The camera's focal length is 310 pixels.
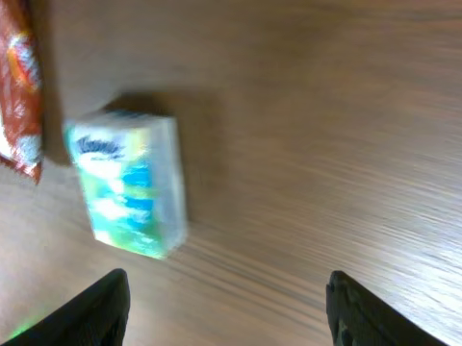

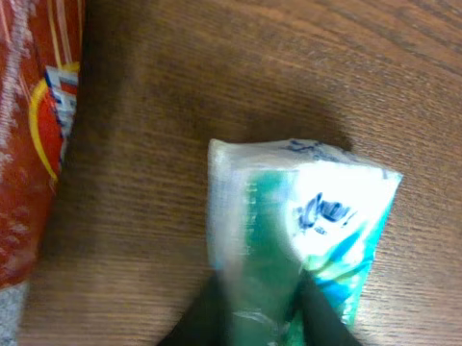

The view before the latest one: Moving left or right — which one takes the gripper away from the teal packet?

right

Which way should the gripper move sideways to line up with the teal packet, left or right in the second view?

right

